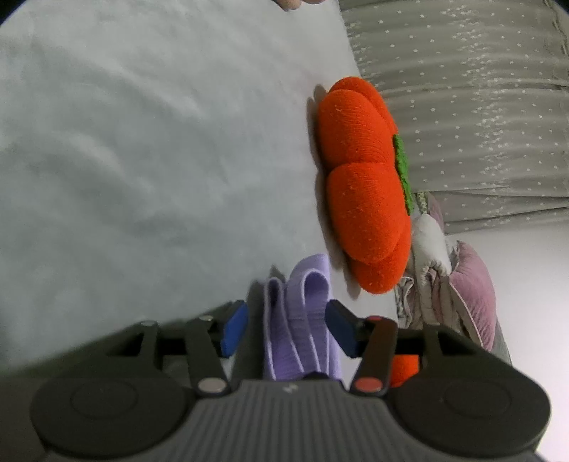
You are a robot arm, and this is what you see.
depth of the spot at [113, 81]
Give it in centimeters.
8
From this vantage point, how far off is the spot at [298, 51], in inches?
12
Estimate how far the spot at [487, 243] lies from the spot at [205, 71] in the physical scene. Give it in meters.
2.62
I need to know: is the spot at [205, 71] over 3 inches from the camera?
yes
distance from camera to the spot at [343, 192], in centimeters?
28
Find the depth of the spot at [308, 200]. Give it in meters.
0.27
